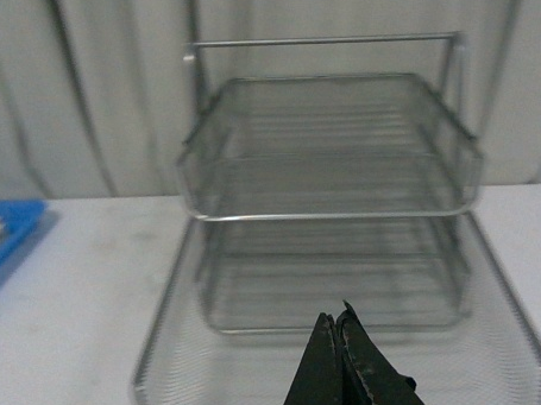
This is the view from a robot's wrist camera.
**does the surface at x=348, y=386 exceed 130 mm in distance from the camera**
no

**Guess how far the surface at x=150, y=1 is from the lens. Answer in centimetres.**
approx. 58.8 cm

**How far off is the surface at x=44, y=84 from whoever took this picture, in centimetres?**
approx. 64.2 cm

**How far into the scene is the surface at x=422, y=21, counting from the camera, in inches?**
approx. 23.7 in

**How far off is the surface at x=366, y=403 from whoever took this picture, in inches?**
approx. 2.8 in

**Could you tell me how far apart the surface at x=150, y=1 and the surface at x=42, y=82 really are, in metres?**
approx. 0.188 m

